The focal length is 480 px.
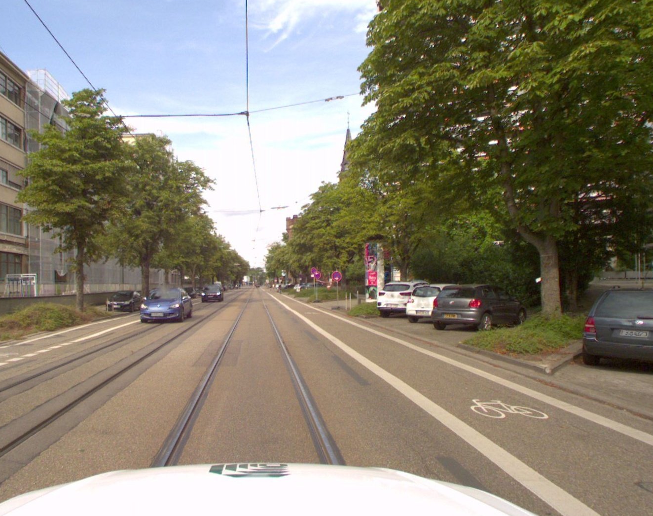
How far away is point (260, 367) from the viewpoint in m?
8.51

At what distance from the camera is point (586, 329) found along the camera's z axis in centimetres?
911

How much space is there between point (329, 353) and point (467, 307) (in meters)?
6.23

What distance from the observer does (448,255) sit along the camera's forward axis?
107 feet

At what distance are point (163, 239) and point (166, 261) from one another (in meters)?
6.52

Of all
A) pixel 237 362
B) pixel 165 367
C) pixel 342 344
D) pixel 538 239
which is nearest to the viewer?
pixel 165 367

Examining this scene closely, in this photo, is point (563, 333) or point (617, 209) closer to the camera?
point (563, 333)

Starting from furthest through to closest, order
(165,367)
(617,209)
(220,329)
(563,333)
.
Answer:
(617,209), (220,329), (563,333), (165,367)

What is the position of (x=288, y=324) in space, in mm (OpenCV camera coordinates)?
(-1575, 2532, 18138)

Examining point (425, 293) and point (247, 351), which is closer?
point (247, 351)

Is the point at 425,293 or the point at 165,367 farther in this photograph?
the point at 425,293

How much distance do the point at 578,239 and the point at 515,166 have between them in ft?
18.3

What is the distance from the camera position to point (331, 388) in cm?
697

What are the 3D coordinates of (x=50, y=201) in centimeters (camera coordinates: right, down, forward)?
(-1267, -259, 2016)

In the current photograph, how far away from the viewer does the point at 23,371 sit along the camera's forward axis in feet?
26.3

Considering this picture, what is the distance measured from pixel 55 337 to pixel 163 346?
5.75m

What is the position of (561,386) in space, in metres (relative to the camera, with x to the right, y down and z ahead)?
(3.41, 1.92, 7.85)

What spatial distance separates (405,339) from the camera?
13845 millimetres

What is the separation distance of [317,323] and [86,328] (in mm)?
9017

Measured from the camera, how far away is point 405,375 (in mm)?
8303

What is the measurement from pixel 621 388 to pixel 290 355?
5.62 metres

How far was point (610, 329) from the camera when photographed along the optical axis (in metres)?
8.95

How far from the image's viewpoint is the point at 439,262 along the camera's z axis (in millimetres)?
33457
